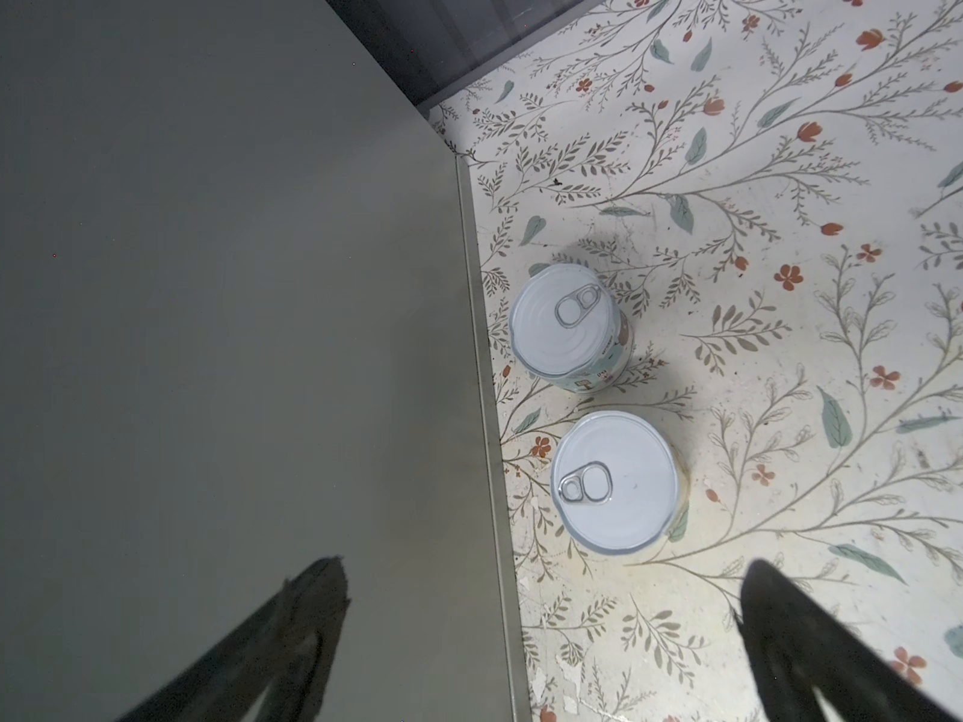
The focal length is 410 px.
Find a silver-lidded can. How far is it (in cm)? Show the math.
Position in the image: (569, 324)
Endpoints: (525, 366), (613, 298)
Size in pixels = √((613 - 525)² + (366 - 298)²) = 111 px
Physical size ≈ 7.2 cm
Depth = focal length · physical size / size in pixels = 410 · 7.2 / 111 = 26.6 cm
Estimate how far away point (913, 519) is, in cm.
22.0
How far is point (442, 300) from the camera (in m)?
0.32
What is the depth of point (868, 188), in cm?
26.8
